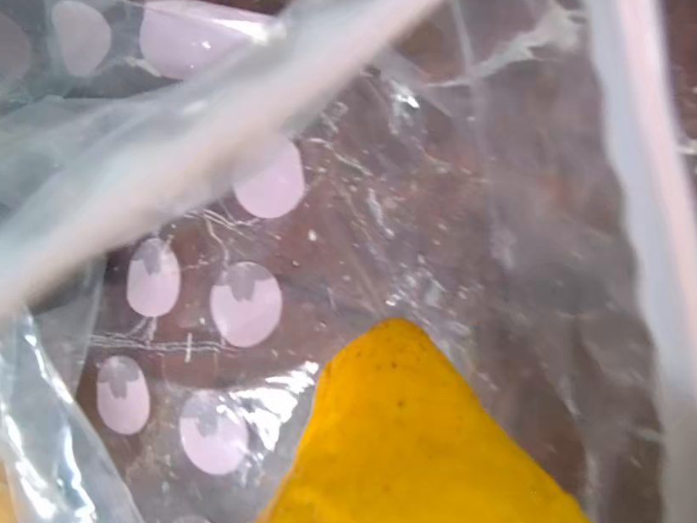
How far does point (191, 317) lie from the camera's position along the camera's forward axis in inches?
8.07

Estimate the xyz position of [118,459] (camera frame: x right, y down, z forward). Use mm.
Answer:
(-80, 65, 213)

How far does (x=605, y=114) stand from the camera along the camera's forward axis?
0.484ft

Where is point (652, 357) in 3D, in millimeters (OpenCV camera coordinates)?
(78, 23, 137)

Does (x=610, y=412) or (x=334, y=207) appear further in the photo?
(x=334, y=207)

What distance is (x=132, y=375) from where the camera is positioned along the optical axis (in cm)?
21.4

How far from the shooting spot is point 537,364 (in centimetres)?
15.0

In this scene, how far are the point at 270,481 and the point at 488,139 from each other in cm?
11.9

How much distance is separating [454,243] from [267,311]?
0.066 metres

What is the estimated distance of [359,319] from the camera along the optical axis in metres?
0.175

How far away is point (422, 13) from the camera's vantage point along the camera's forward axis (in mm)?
175

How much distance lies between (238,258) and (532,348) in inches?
3.98

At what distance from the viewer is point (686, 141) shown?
0.138 metres

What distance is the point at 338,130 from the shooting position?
18.5 centimetres

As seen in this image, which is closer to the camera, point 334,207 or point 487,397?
point 487,397

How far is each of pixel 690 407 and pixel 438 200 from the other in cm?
8.4

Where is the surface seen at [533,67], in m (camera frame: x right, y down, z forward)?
(0.053, -0.052, 0.158)

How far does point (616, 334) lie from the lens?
14.1cm
